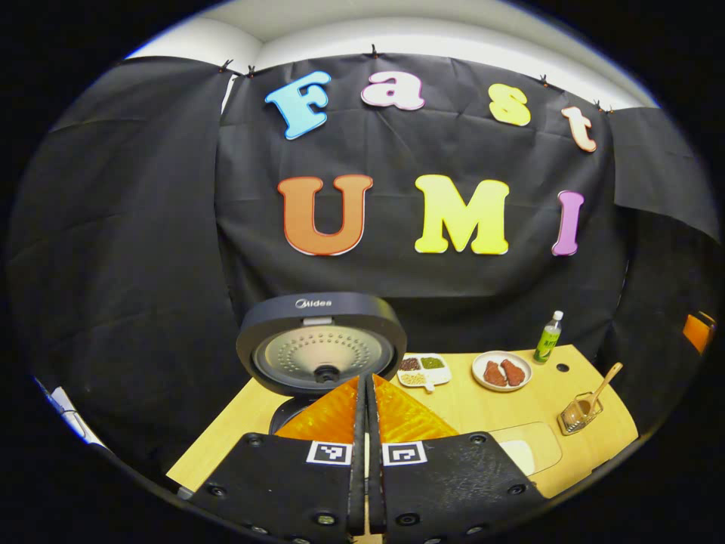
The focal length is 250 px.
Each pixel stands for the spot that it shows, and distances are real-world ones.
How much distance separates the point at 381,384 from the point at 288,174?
833 mm

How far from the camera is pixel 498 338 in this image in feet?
2.653

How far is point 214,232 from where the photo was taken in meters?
0.756

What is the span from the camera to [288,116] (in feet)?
2.285

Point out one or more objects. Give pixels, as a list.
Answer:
- rice cooker [320, 344]

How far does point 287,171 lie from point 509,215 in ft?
2.612

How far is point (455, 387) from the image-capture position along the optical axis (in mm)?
527

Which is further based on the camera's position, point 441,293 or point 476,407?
point 441,293

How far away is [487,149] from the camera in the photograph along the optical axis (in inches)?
25.45

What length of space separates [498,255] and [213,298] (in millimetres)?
1040

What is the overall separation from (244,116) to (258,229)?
0.556 m

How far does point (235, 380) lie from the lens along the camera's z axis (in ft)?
2.684

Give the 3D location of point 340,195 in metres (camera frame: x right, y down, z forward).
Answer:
(-0.073, -0.289, 0.763)

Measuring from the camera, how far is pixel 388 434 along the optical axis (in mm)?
75

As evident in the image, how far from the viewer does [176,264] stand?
0.623 metres

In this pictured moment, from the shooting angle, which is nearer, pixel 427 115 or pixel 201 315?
pixel 427 115

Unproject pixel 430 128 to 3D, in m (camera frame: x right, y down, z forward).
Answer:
(0.223, -0.553, 0.653)

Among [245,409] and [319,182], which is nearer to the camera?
[245,409]
